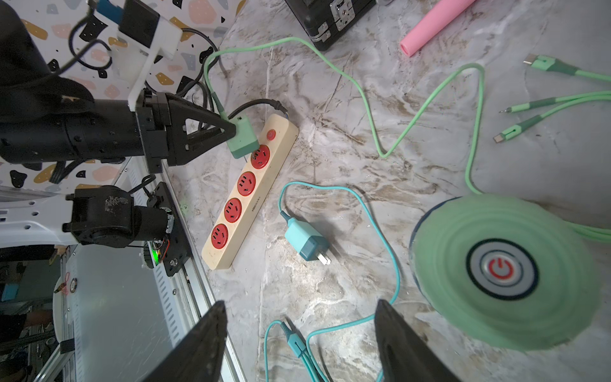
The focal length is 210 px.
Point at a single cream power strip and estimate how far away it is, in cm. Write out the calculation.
Location: (214, 258)
Endpoints: (211, 269), (286, 119)
Size in pixels = sqrt((286 - 211)**2 + (269 - 119)**2) = 168 px
Real size ~ 24.5 cm
Distance from the camera = focal length * real size / size in pixels = 210 * 24.5 / 168 = 30.6 cm
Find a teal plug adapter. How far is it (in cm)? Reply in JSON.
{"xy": [306, 242], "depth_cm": 24.8}
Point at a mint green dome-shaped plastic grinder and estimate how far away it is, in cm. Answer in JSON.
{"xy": [506, 274], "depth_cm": 11.1}
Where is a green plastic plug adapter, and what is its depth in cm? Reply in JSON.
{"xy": [243, 139], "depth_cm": 29.7}
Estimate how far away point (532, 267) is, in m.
0.11
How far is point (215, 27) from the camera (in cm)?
54.6
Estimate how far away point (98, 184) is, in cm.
62.8
